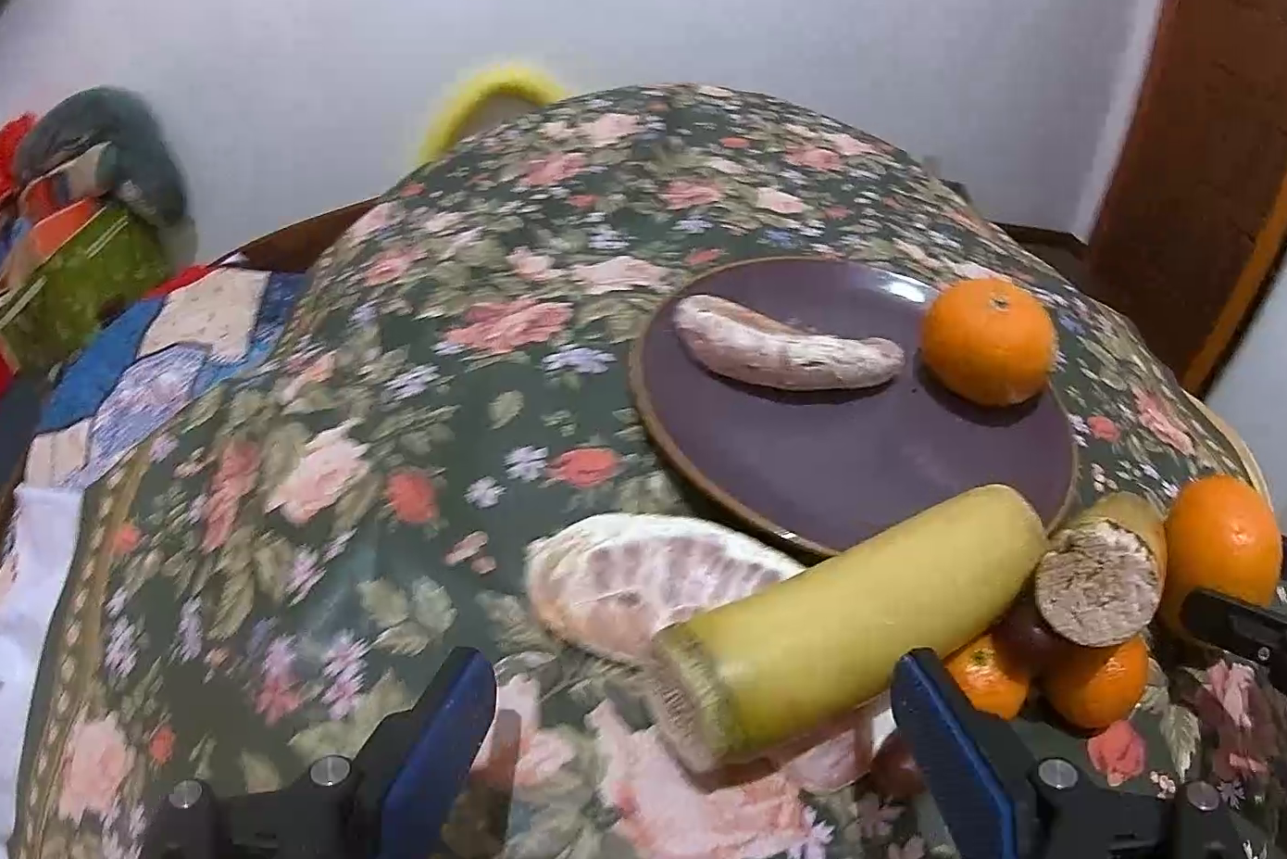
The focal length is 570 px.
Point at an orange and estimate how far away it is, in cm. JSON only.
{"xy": [988, 341], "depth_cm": 20.7}
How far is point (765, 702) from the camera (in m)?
0.110
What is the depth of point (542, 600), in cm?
15.4
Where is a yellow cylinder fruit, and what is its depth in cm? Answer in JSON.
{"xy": [746, 675], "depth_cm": 11.1}
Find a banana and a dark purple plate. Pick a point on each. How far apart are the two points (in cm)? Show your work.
Banana: pixel (736, 341), depth ≈ 21.9 cm
Dark purple plate: pixel (818, 471), depth ≈ 20.7 cm
Difference in the image plane ≈ 6.0 cm
Depth difference = 21.9 - 20.7 = 1.2 cm
Total distance = √(difference in the image plane² + depth difference²) = √(6.0² + 1.2²) = 6.1 cm
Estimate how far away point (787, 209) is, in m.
0.393
